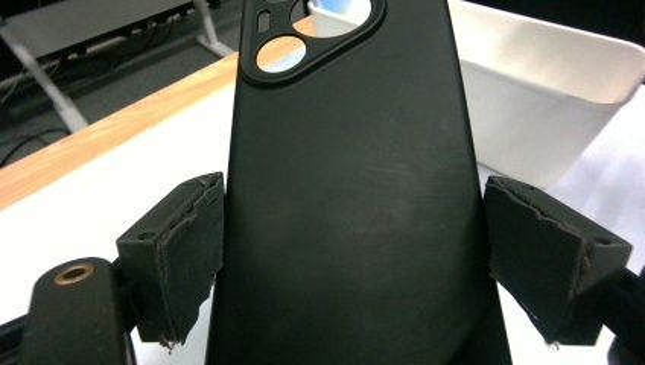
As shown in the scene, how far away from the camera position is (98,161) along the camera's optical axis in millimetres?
333

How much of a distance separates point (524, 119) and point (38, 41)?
1680mm

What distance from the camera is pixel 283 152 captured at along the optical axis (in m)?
0.095

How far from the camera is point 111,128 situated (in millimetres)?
400

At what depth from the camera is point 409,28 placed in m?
0.102

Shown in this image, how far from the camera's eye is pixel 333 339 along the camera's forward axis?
8.1cm

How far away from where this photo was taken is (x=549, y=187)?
282 mm

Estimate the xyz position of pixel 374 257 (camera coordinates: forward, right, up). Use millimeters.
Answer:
(87, 14, -20)

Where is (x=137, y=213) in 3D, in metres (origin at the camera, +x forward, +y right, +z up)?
(0.287, -0.162, -0.027)

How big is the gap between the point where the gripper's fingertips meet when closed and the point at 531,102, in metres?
0.192

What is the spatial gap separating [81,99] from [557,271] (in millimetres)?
1899

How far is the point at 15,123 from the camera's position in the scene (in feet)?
4.633

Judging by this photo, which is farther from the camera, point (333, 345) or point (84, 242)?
point (84, 242)

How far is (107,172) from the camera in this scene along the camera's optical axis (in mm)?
322

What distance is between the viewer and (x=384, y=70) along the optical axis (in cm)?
9.8

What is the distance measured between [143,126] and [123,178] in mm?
108

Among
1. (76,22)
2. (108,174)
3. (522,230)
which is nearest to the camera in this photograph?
(522,230)

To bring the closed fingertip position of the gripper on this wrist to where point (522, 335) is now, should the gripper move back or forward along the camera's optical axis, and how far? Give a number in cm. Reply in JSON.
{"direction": "forward", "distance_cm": 9.6}

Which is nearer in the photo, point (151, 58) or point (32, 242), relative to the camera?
point (32, 242)

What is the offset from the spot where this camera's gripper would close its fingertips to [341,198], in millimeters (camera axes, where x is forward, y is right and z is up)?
(-22, -4, 3)

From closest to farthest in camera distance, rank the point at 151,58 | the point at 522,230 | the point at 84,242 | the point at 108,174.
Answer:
the point at 522,230
the point at 84,242
the point at 108,174
the point at 151,58

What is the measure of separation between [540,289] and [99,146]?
1.436 ft

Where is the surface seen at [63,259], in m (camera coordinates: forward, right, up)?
(0.261, -0.207, -0.061)

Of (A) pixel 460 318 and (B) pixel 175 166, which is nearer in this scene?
(A) pixel 460 318

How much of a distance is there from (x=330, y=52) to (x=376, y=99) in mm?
21

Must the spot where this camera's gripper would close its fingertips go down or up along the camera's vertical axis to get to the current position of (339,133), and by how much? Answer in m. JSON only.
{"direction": "up", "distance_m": 0.022}

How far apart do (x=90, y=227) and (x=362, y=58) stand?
0.941 ft
